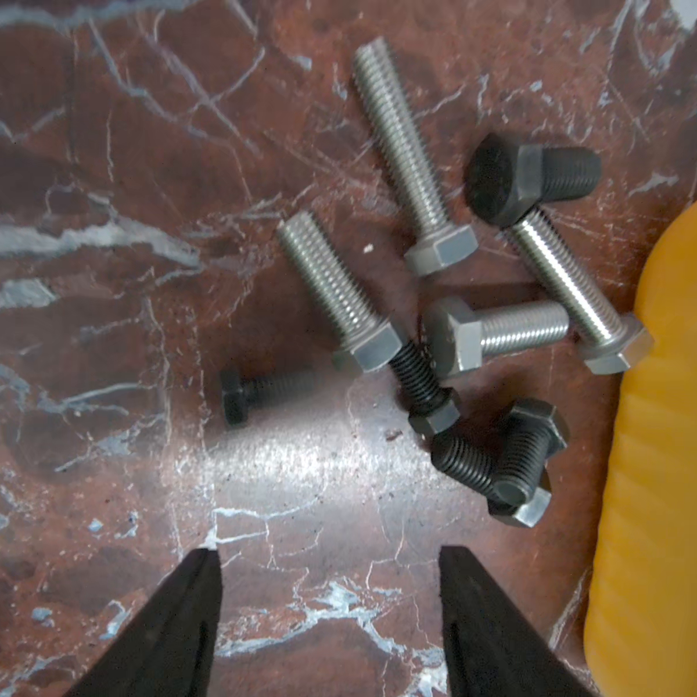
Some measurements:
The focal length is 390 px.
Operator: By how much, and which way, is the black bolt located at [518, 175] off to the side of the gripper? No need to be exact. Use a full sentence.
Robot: To be in line with the black bolt located at [518, 175], the fingertips should slide 6 centimetres right.
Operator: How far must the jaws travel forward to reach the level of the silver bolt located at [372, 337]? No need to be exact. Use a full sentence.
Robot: To be level with the silver bolt located at [372, 337], the gripper must still advance 4 centimetres.
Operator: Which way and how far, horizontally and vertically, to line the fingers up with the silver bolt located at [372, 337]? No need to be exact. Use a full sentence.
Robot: Before approaching the silver bolt located at [372, 337], the arm must first move 1 centimetre right and 4 centimetres up.
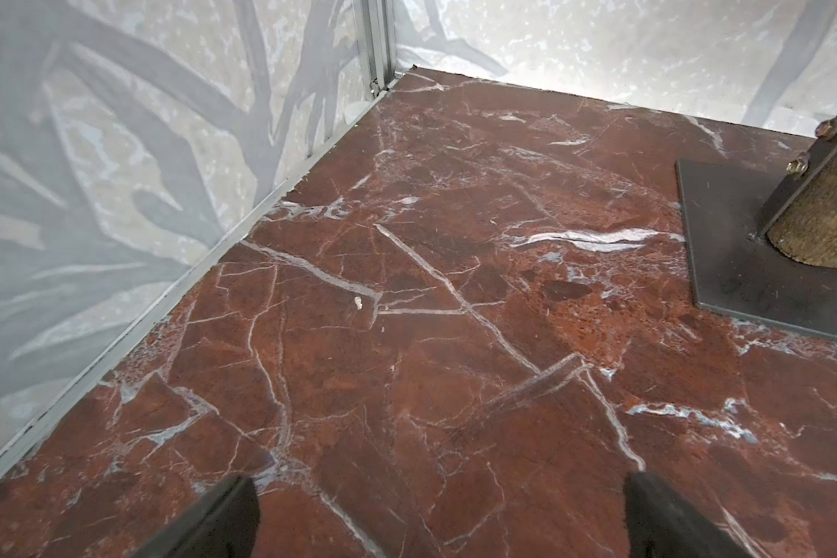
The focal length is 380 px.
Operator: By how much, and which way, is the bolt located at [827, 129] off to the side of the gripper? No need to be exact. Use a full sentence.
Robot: To be in line with the bolt located at [827, 129], the fingertips should slide 20 centimetres right.
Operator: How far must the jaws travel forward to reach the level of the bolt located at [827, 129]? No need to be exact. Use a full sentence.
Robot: To be level with the bolt located at [827, 129], the gripper must still advance 15 centimetres.
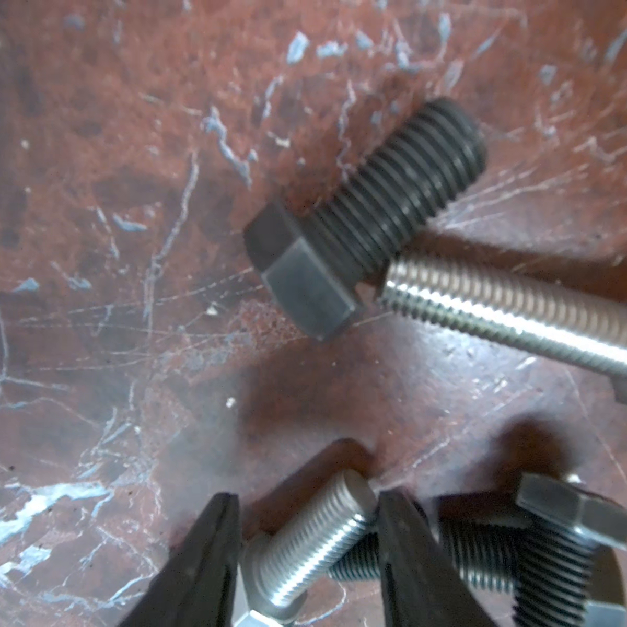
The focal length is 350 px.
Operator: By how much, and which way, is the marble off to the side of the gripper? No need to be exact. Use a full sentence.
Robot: To be in line with the marble, the fingertips should slide 7 centimetres left.
